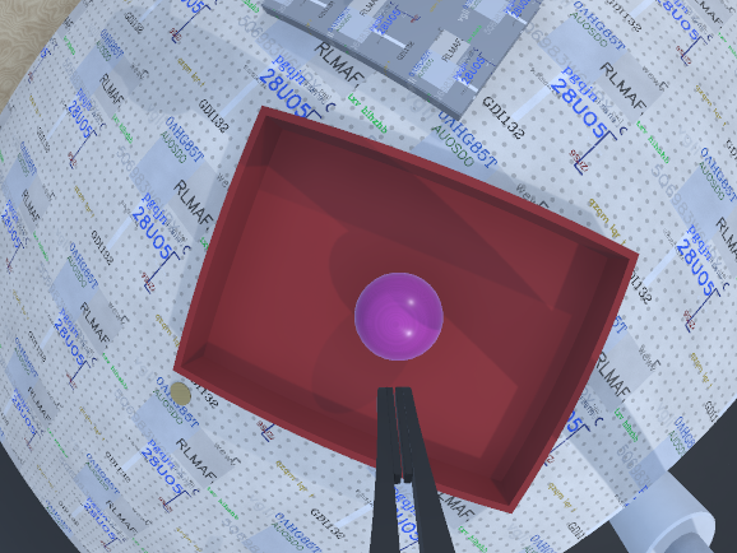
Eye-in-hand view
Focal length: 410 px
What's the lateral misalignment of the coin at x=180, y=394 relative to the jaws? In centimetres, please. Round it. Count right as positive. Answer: -16
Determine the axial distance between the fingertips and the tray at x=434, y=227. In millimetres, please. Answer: 174
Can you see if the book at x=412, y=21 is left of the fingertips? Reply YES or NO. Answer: NO.
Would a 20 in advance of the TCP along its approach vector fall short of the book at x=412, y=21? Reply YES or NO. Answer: NO.
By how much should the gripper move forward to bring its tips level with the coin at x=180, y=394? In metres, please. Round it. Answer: 0.15
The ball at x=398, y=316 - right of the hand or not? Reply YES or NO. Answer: YES.
